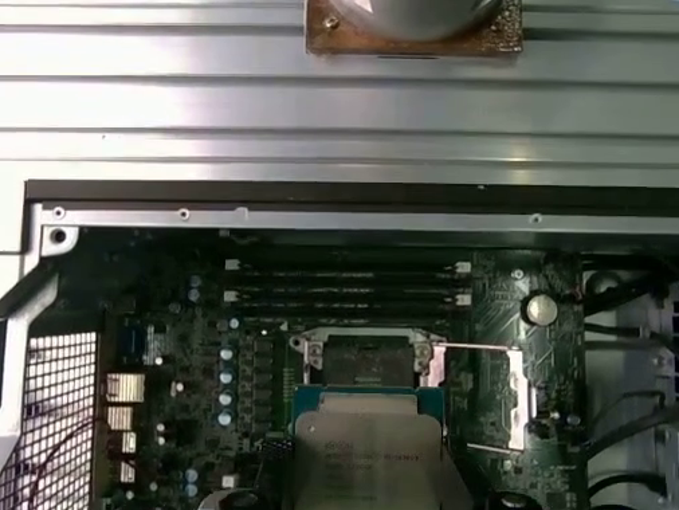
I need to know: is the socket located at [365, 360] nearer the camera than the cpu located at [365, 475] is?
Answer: No.
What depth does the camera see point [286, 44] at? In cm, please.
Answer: 39 cm.
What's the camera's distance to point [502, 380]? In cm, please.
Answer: 35 cm.
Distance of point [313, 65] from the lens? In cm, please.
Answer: 39 cm.
